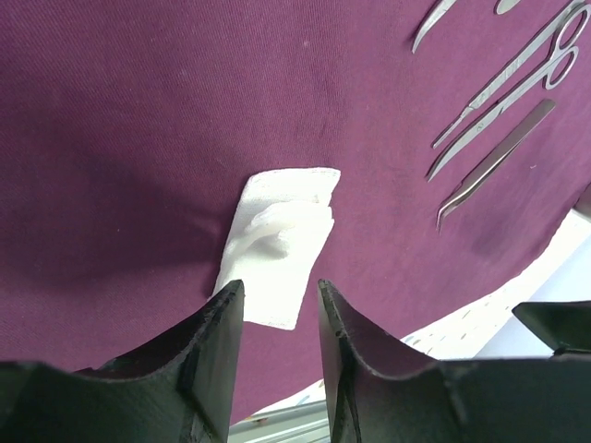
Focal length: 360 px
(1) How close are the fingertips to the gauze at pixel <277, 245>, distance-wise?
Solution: 0.9 inches
